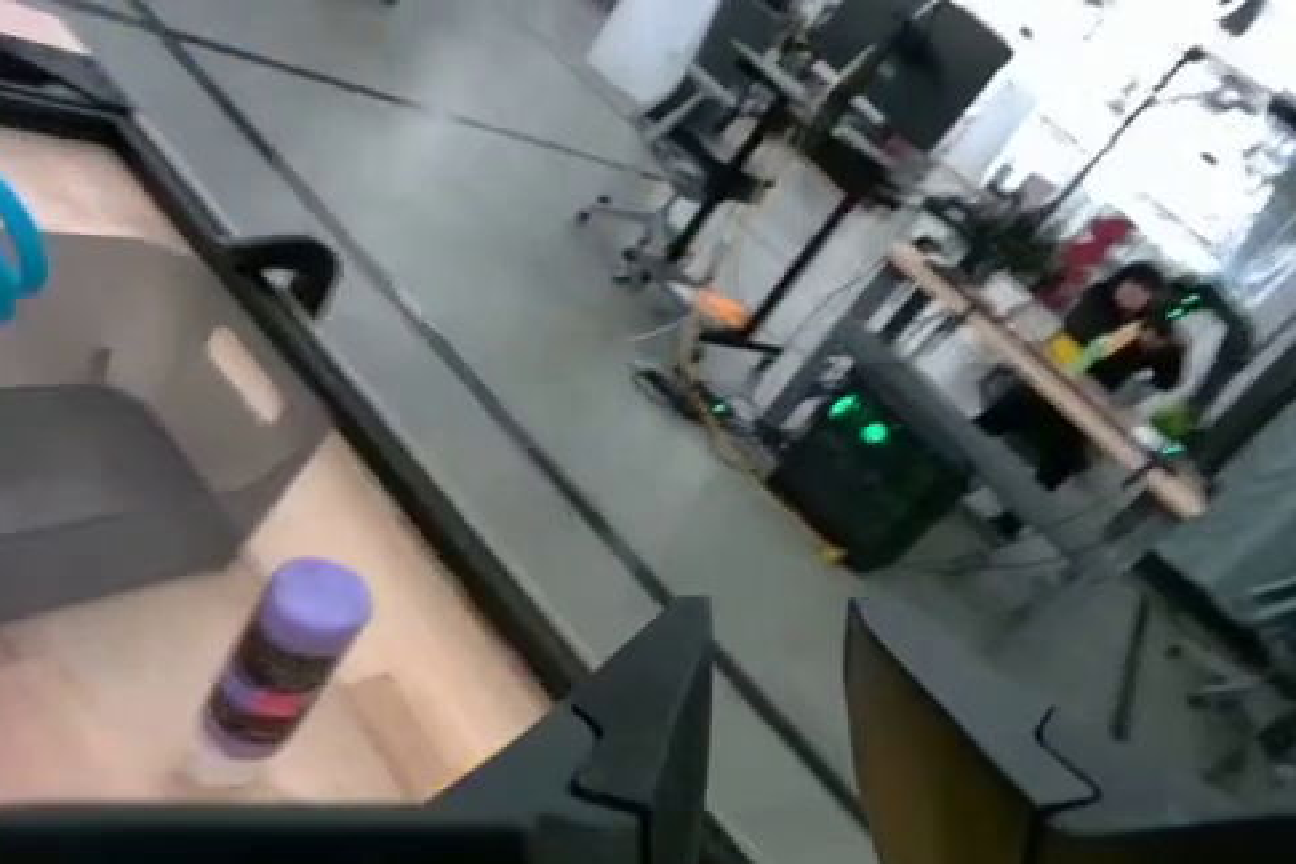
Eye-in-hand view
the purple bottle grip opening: 3 cm
